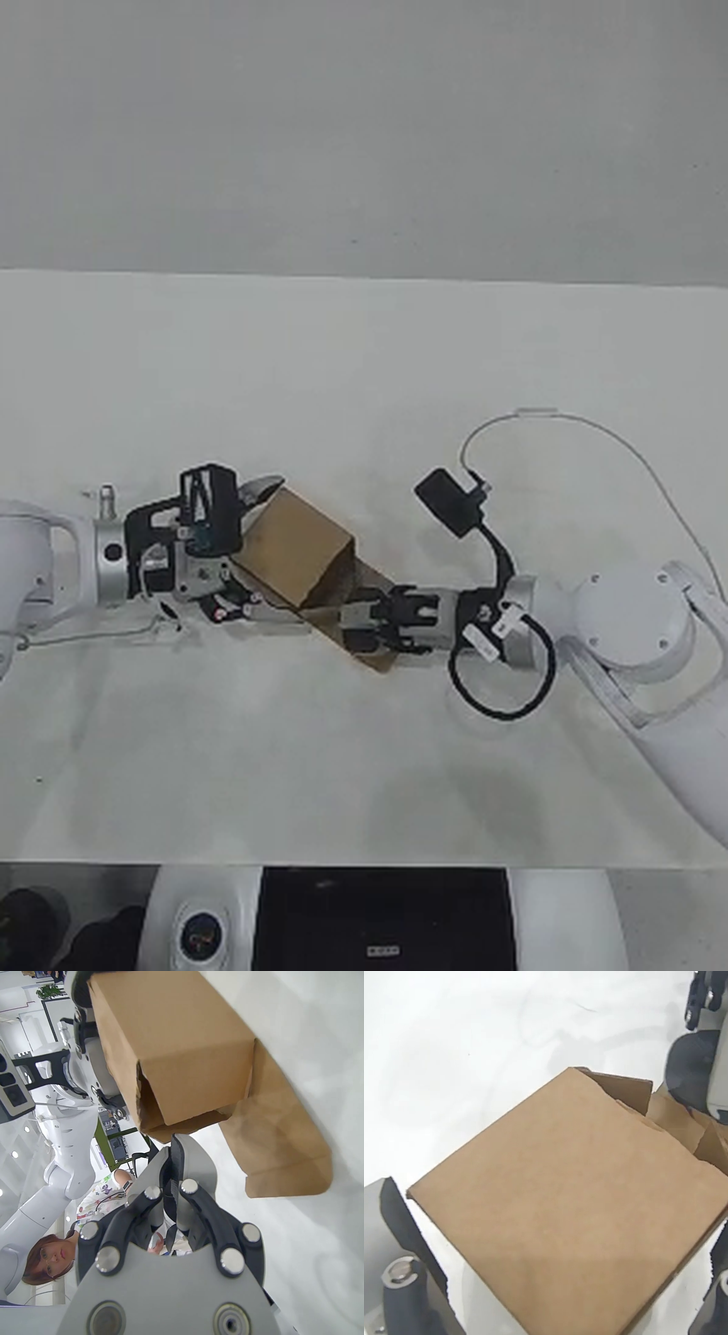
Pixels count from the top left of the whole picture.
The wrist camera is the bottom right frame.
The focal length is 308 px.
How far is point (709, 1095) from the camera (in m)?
0.123
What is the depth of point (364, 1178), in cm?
19.7
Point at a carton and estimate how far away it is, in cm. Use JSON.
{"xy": [575, 1209], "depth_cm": 9.7}
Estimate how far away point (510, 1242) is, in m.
0.092
